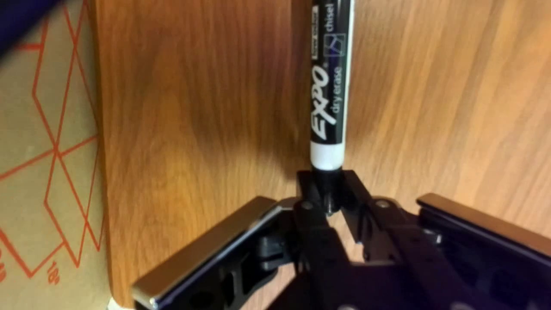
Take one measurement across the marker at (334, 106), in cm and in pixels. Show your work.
Actual size ≈ 1.6 cm
Endpoints: (310, 105), (347, 107)
Size in pixels = √((347 − 310)² + (107 − 105)²) = 37 px
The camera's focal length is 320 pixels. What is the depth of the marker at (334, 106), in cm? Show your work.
Depth = focal length × actual size ÷ size in pixels = 320 × 1.6 ÷ 37 = 13.8 cm
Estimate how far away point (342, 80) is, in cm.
13.8
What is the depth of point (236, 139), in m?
0.175
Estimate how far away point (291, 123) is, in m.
0.172
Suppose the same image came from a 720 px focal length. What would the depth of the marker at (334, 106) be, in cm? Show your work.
Depth = focal length × actual size ÷ size in pixels = 720 × 1.6 ÷ 37 = 31.1 cm
